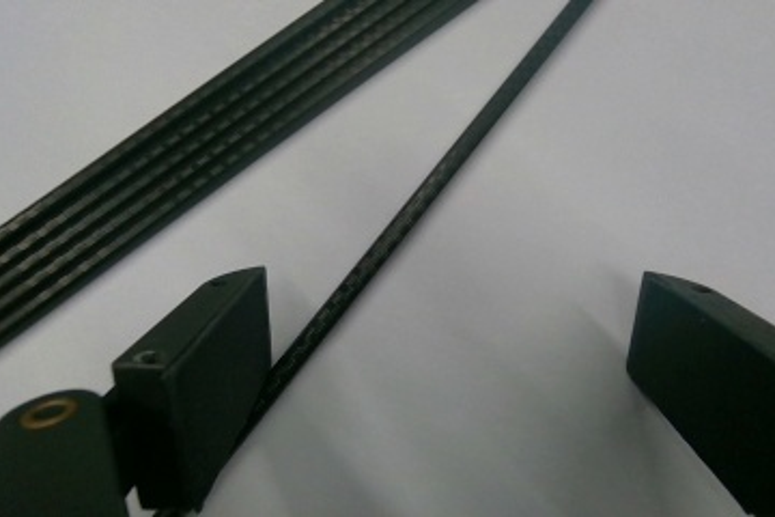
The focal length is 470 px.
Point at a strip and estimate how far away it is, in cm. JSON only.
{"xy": [26, 268], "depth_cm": 11.9}
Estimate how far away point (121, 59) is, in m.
0.138
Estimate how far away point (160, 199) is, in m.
0.124
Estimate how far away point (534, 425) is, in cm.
11.4
